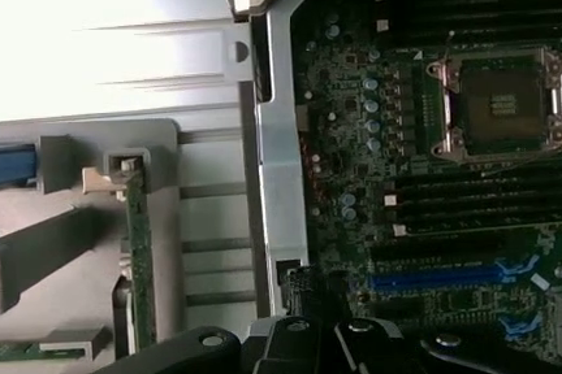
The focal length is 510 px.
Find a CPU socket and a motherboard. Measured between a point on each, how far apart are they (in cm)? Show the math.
CPU socket: pixel (500, 95), depth: about 35.3 cm
Motherboard: pixel (500, 126), depth: about 35.3 cm
Offset across the image: about 2.2 cm
Depth offset = 35.3 - 35.3 = 0.0 cm
Distance = sqrt(offset across the image^2 + depth offset^2) = sqrt(2.2^2 + 0.0^2) = 2.2 cm
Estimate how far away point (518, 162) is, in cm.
35.4
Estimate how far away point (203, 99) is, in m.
0.371
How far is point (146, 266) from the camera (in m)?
0.322
